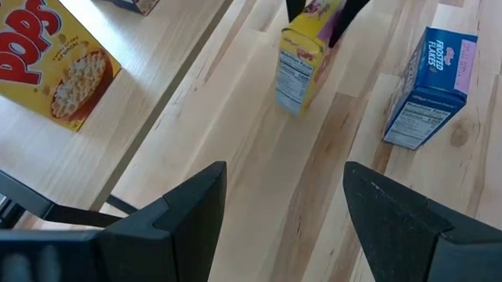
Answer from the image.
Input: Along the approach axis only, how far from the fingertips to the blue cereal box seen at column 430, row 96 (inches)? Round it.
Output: 5
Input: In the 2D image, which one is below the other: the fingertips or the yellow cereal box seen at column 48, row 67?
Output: the fingertips
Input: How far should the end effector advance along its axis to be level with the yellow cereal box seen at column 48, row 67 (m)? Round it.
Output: 0.11
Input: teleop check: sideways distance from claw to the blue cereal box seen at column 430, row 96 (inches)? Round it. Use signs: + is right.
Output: 5
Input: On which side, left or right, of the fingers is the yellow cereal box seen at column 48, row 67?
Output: left
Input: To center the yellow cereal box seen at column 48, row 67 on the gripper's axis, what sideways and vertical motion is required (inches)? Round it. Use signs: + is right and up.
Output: [-6, 1]
